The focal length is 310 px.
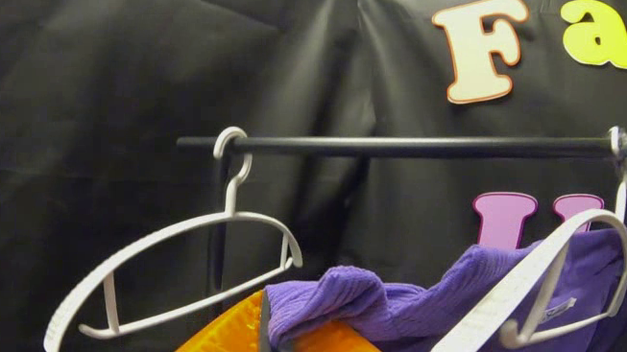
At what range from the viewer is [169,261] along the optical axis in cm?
41.7

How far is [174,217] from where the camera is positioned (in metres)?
0.421

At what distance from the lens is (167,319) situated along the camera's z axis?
0.194 metres

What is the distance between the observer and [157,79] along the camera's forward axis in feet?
1.307

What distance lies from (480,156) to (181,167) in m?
0.393

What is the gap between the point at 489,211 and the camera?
58.7cm

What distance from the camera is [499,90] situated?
590 millimetres

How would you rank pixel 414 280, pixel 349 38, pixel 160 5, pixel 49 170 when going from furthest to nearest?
pixel 349 38 → pixel 414 280 → pixel 160 5 → pixel 49 170

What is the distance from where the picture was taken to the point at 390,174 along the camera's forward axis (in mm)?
739

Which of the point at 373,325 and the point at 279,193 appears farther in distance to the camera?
the point at 279,193

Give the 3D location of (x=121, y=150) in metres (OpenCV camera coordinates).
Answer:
(-0.261, -0.036, 0.359)

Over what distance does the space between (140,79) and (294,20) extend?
0.431 metres

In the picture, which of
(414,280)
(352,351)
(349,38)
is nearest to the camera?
(352,351)

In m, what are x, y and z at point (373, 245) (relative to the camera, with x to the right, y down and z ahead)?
(0.150, 0.192, 0.725)

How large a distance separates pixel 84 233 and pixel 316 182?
1.456 ft

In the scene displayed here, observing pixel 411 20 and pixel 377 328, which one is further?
pixel 411 20

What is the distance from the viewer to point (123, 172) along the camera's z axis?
362 millimetres

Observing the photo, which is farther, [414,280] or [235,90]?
[414,280]

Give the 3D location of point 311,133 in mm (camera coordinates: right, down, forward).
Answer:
(-3, -102, 649)

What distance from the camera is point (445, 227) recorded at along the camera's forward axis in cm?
63.9

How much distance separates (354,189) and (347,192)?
1.26 inches

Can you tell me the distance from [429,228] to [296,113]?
416 millimetres

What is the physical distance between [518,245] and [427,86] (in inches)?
19.31
